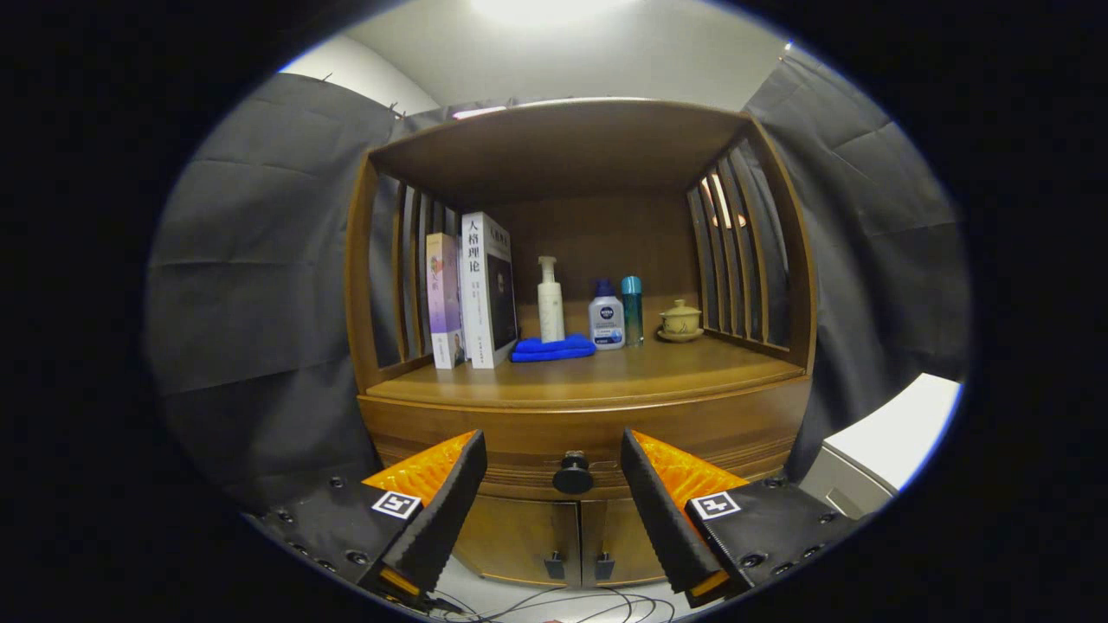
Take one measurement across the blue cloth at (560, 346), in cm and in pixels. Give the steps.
Physical span ~ 12.8 cm
Endpoints: (513, 351), (594, 344)
Span in the image = sqrt((594 - 513)**2 + (351 - 344)**2) = 81 px
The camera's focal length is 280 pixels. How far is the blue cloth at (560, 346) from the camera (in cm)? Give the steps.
Depth = focal length * physical span / span in the image = 280 * 12.8 / 81 = 44.2 cm
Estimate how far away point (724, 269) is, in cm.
43.1
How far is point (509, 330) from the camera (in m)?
0.499
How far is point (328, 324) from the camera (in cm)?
63.9
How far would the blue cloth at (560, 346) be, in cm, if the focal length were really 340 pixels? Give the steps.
Depth = focal length * physical span / span in the image = 340 * 12.8 / 81 = 53.7 cm
